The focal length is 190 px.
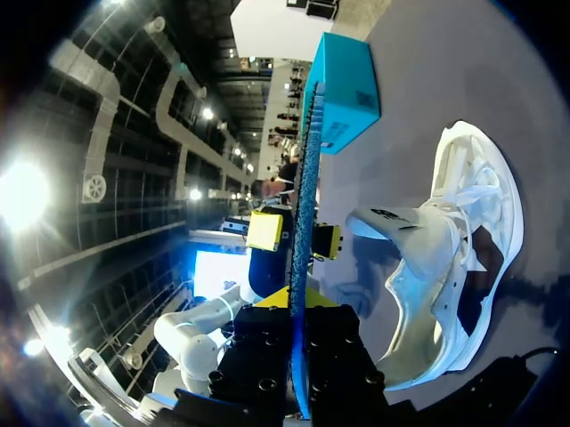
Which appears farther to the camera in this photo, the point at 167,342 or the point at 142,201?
the point at 142,201

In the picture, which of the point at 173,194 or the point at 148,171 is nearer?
the point at 148,171

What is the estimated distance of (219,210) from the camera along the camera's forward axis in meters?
7.394

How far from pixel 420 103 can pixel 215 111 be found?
9.338m

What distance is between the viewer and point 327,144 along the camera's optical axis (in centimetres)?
59.8

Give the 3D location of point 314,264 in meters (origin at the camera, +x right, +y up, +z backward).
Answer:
(0.091, -0.239, -0.951)

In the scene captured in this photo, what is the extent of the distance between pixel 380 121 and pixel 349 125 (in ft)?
0.309

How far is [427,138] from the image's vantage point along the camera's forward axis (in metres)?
0.225

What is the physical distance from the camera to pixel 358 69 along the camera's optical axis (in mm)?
346

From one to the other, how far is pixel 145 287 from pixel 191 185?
13.852 feet

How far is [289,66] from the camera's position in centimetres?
549.6

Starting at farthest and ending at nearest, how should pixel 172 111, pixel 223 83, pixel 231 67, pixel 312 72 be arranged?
pixel 223 83 > pixel 231 67 > pixel 172 111 > pixel 312 72

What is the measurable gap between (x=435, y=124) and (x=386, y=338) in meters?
0.390

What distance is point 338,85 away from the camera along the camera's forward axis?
34.2 cm

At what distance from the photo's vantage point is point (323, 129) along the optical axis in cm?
48.1

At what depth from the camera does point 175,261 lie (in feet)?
19.128

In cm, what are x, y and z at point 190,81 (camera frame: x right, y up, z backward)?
(-406.6, 522.1, -480.7)

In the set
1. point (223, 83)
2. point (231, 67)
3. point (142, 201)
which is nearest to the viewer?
point (142, 201)

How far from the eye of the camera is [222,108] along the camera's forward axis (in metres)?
7.445

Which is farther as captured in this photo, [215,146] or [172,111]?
[215,146]

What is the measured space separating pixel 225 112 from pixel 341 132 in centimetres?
936.4

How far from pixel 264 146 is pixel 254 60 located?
12.701 ft

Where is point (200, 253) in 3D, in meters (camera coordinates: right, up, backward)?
(-1.053, -0.376, -1.835)
